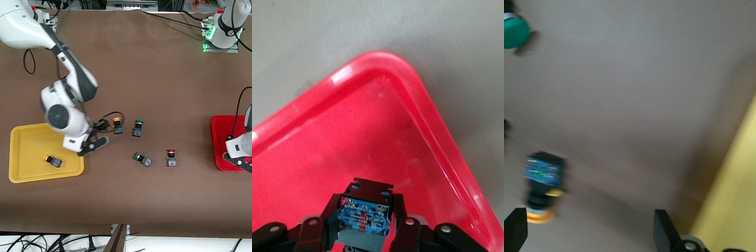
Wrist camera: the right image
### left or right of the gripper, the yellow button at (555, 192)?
For the yellow button at (555, 192), it's left.

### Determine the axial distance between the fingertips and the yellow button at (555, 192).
0.077m ahead.

